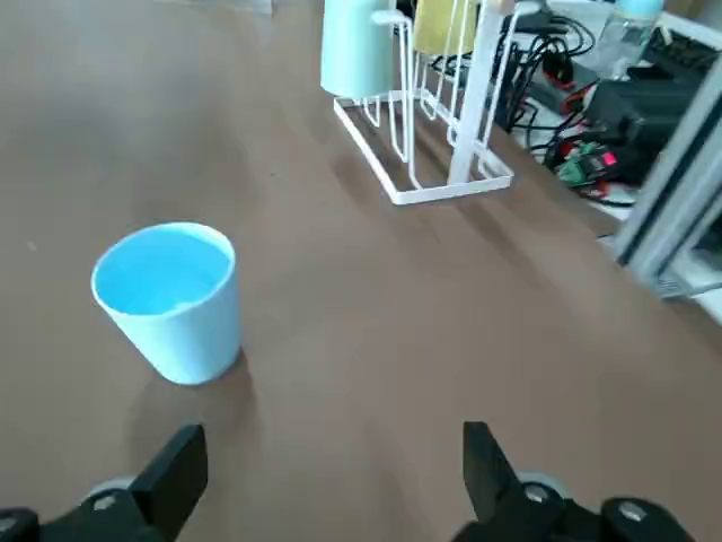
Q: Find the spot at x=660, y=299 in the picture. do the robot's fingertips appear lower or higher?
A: Lower.
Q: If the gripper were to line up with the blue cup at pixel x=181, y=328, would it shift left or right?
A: Left.
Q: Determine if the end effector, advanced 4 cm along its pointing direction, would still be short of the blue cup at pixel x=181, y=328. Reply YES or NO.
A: YES.
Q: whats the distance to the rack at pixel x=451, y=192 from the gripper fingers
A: 32.9 cm.
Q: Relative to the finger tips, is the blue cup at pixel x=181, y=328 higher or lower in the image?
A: Higher.
